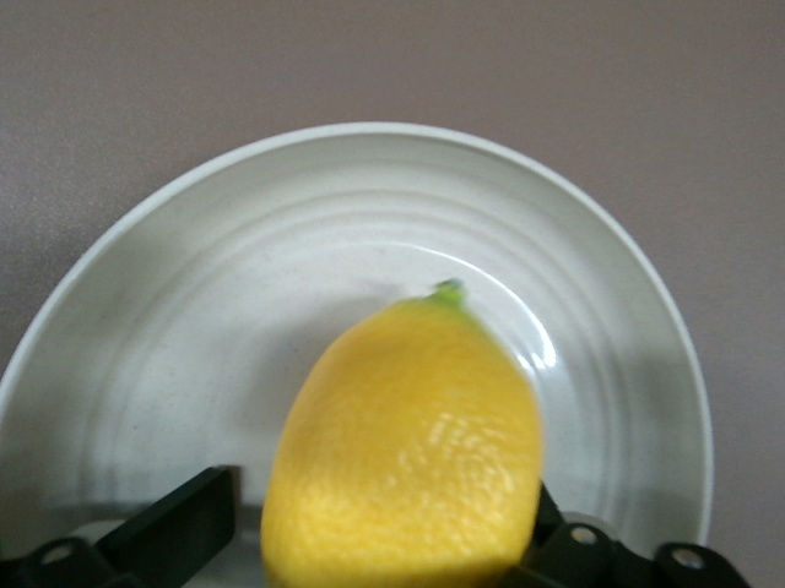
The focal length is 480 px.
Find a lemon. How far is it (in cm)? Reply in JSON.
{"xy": [407, 468], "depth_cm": 8.6}
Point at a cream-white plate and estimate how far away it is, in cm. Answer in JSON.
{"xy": [160, 368], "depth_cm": 12.2}
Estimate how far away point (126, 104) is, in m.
0.132
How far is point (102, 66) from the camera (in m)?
0.131
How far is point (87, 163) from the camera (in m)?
0.130
